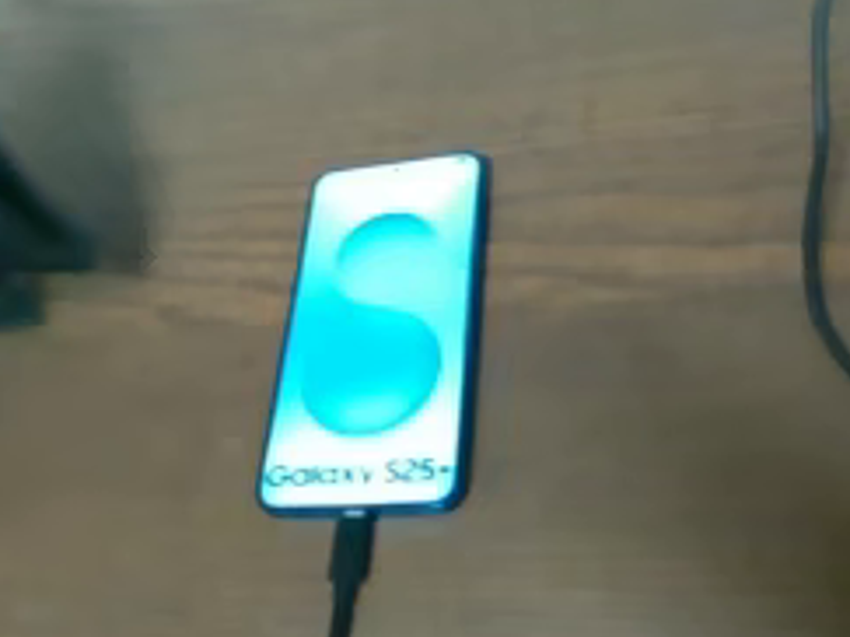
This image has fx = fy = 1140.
The estimated width of the phone is 0.07 metres.
From the look of it, the phone is 0.40 metres from the camera.
